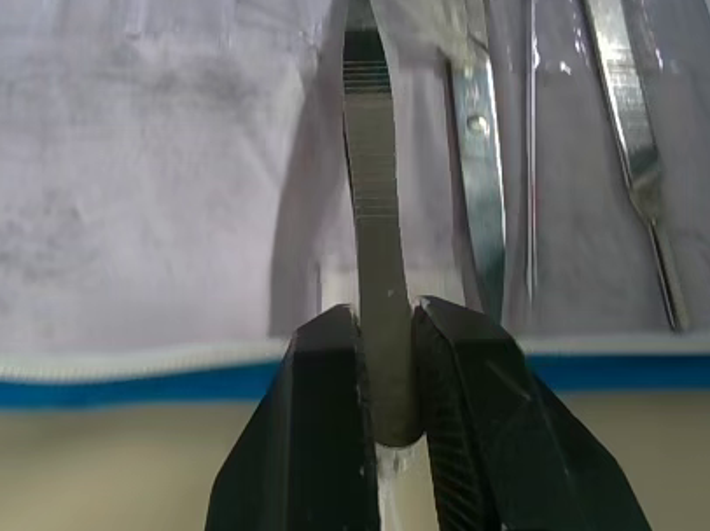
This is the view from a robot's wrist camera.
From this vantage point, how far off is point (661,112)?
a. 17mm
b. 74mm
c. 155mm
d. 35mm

c

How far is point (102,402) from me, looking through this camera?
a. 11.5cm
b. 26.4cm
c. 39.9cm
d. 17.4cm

a

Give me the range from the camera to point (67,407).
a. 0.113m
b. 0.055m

a

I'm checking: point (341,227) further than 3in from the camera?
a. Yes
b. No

a

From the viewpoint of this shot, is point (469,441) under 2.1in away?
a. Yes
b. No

b

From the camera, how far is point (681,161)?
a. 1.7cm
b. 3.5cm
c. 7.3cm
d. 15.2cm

d

